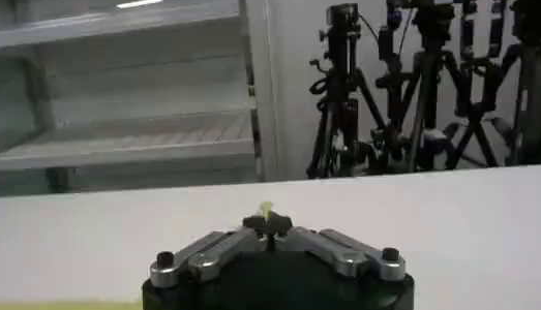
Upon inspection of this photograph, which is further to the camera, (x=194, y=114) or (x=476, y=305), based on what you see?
(x=194, y=114)

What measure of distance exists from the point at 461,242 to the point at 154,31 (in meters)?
1.218

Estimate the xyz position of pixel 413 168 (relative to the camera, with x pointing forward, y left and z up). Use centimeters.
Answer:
(101.4, -41.6, -4.0)

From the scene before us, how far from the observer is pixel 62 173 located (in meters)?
1.400

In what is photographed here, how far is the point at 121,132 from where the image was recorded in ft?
3.866

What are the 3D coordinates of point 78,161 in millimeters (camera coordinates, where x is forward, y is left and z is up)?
(1003, 578, -20)

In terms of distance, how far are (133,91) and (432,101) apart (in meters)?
1.064

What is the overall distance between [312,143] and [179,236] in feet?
3.682

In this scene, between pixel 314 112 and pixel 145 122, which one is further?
pixel 314 112

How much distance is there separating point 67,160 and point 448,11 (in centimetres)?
117.8

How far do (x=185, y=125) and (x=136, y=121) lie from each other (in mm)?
252

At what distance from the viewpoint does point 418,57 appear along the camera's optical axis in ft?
3.380

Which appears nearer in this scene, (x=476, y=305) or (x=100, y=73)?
(x=476, y=305)

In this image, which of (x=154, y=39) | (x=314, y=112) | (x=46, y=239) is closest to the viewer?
(x=46, y=239)

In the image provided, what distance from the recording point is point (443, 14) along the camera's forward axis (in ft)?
3.108

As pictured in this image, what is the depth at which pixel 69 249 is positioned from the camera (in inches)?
15.66

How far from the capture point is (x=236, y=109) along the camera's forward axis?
4.278 feet

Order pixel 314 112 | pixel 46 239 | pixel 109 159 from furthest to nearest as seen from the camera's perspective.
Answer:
1. pixel 314 112
2. pixel 109 159
3. pixel 46 239

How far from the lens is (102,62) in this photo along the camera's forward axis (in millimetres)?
1288

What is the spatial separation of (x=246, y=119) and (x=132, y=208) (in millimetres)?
729

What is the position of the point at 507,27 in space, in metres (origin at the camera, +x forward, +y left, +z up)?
(1.132, -0.774, 0.418)

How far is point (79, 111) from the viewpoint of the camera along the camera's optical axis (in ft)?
4.440

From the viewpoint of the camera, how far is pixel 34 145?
3.828 feet
